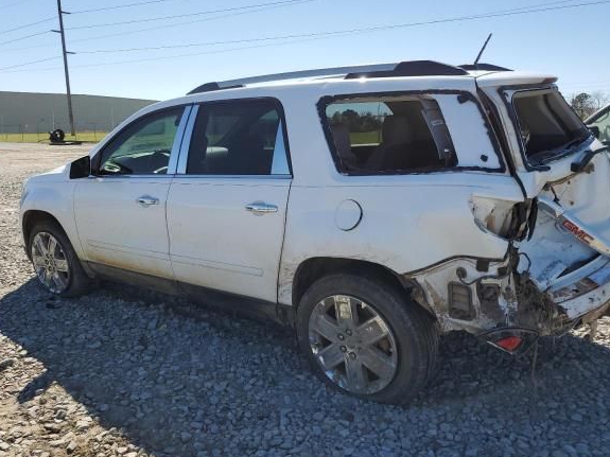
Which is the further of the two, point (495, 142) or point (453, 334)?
point (453, 334)

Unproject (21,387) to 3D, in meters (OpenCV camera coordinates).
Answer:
(-1.84, 1.04, 3.57)

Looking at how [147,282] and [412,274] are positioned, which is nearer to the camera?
[412,274]

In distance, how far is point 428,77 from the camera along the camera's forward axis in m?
2.99

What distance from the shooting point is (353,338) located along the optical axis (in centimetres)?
318

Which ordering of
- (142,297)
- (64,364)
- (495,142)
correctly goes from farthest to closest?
1. (142,297)
2. (64,364)
3. (495,142)

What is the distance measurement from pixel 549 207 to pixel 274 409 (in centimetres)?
192

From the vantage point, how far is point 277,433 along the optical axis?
9.86ft

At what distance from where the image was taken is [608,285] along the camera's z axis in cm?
299

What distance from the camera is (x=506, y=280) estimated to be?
2709 millimetres

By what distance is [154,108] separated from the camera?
4.23 meters

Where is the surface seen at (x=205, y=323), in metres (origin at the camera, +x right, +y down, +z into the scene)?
(-0.81, 0.77, 4.44)

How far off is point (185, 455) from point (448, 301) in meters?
1.59

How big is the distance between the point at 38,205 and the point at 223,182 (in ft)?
7.55

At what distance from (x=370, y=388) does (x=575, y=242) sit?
4.71 ft

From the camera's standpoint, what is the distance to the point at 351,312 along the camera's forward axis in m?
3.16

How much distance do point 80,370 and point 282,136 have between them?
2.12 metres

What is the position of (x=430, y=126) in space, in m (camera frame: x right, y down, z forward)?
(0.69, -0.56, 3.04)

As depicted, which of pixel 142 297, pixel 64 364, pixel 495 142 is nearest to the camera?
pixel 495 142

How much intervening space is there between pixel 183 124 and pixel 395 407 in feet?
7.91

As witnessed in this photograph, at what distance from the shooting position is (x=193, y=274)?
3.90 m

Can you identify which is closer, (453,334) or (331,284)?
(331,284)

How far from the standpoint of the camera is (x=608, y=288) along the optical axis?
299 cm
